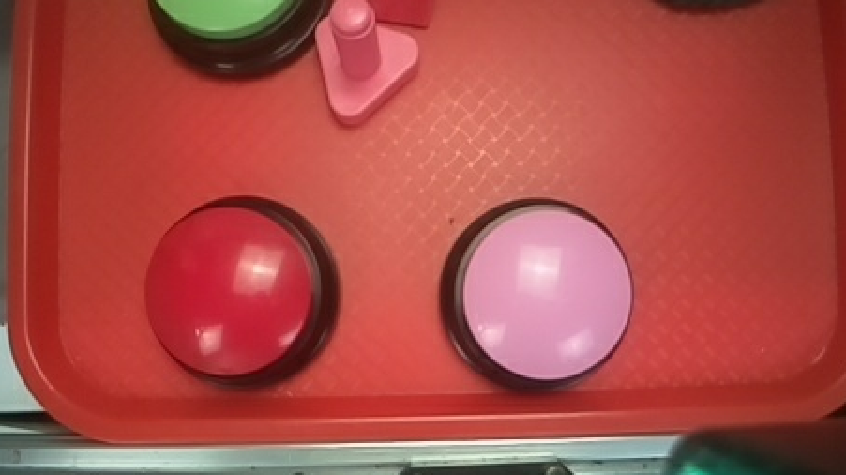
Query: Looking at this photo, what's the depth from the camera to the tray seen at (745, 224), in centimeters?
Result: 29.4 centimeters
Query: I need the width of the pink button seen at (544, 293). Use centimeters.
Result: 7.3 centimeters
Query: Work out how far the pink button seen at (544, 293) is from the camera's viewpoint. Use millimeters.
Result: 257 millimeters
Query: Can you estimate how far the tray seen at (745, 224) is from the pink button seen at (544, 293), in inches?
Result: 4.6 inches
